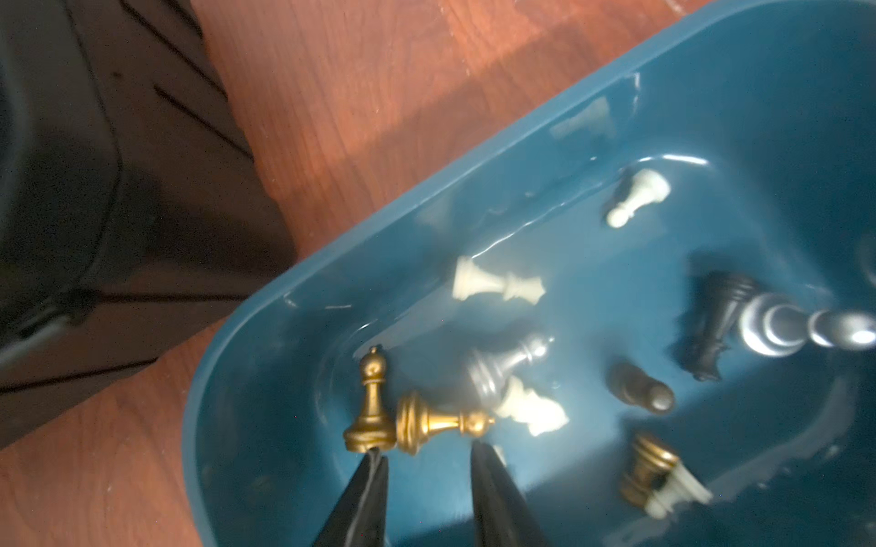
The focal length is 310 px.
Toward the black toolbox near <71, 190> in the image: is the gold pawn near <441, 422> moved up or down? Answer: Up
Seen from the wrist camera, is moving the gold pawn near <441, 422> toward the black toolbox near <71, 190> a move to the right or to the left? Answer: Left
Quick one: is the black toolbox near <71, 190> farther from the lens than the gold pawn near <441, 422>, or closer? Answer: Closer
